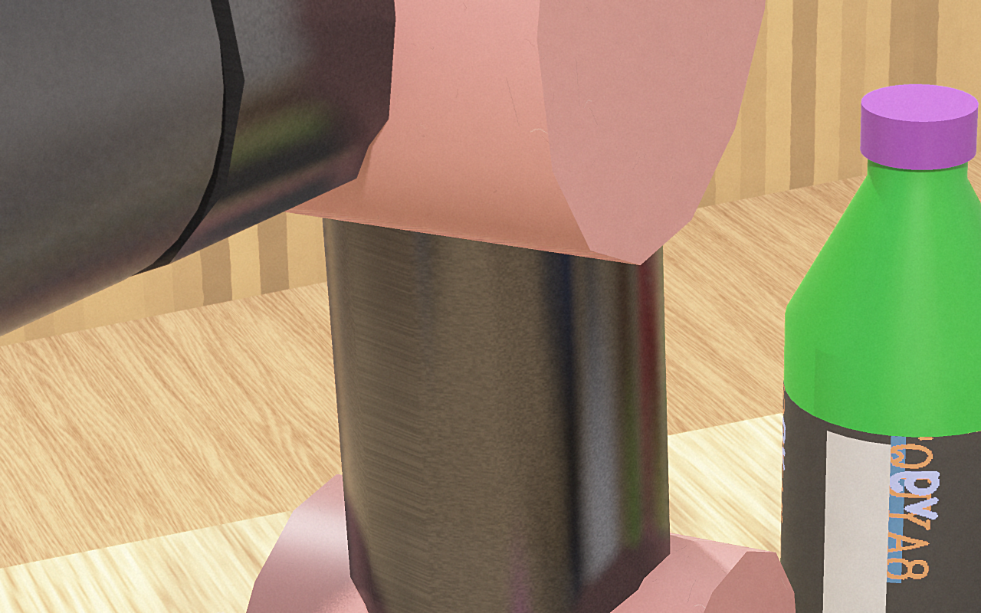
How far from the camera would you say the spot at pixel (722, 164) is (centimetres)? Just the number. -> 343.7
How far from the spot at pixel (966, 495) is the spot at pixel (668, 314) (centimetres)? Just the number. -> 237.2
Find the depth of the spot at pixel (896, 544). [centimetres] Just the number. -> 78.7
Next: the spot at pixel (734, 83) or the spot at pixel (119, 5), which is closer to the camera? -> spot at pixel (119, 5)
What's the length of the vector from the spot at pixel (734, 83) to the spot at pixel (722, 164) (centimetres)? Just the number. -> 300.6
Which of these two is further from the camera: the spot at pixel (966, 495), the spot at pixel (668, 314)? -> spot at pixel (668, 314)
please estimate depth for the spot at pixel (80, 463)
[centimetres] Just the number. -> 285.1
